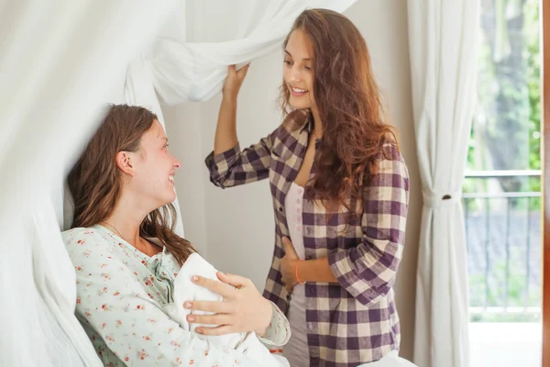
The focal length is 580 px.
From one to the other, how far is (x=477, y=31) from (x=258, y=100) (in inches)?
35.1

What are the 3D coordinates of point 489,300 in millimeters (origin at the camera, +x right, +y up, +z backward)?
(1006, -550, -2727)

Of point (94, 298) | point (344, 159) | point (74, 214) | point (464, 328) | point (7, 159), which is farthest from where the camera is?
point (464, 328)

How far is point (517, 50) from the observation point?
2.52 m

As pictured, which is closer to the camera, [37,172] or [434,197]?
[37,172]

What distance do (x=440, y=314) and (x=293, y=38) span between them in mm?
1300

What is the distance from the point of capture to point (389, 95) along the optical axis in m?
2.39

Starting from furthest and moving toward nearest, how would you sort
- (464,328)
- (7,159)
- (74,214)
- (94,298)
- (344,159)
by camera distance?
(464,328), (344,159), (74,214), (94,298), (7,159)

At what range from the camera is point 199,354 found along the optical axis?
102cm

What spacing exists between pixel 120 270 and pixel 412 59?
162 cm

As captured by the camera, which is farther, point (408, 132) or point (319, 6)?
point (408, 132)

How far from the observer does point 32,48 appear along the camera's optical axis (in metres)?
0.58

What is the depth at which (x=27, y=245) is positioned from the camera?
32.3 inches

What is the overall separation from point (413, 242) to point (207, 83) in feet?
4.09

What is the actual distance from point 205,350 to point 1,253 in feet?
1.47

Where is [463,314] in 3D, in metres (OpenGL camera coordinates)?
(0.75, -0.52, -2.30)

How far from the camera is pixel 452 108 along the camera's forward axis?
2.26 metres

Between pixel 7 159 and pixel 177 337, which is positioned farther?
pixel 177 337

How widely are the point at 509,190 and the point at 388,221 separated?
1.34m

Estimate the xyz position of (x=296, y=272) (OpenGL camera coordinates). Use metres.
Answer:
(0.06, -0.25, -1.63)

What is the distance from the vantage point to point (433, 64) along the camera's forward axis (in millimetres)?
2236

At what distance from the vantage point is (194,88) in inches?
63.9

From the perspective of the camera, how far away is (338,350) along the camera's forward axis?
5.32 ft
